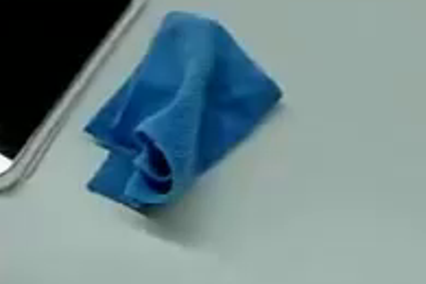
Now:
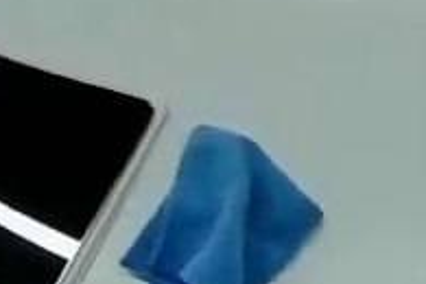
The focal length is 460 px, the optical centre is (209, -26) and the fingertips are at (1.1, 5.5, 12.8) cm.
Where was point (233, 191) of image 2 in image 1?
[196, 65]
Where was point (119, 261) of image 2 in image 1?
[82, 128]
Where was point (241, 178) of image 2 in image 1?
[205, 55]
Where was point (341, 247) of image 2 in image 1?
[299, 130]
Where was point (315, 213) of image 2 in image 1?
[275, 92]
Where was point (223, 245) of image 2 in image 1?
[182, 111]
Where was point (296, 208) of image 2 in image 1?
[255, 86]
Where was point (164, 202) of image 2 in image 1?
[131, 77]
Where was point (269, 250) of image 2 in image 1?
[224, 120]
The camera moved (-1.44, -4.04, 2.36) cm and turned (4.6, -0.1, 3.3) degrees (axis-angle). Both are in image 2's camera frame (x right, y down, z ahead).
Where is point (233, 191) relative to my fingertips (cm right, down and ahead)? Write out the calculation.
Same point in image 1: (196, 65)
Lens distortion: too large to triangulate
Depth ≈ 20.2 cm
Right of the camera ≈ 1.2 cm
Down from the camera ≈ 10.3 cm
From the fingertips = (right, down, depth) − fingertips = (1.2, 10.3, 20.2) − (1.1, 5.5, 12.8) = (0.1, 4.8, 7.4) cm
Between the fingers? no
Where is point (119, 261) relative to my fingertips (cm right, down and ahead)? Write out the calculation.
Same point in image 1: (82, 128)
Lens distortion: too large to triangulate
Depth ≈ 19.4 cm
Right of the camera ≈ -4.5 cm
Down from the camera ≈ 14.3 cm
From the fingertips = (right, down, depth) − fingertips = (-4.5, 14.3, 19.4) − (1.1, 5.5, 12.8) = (-5.6, 8.8, 6.6) cm
Between the fingers? no
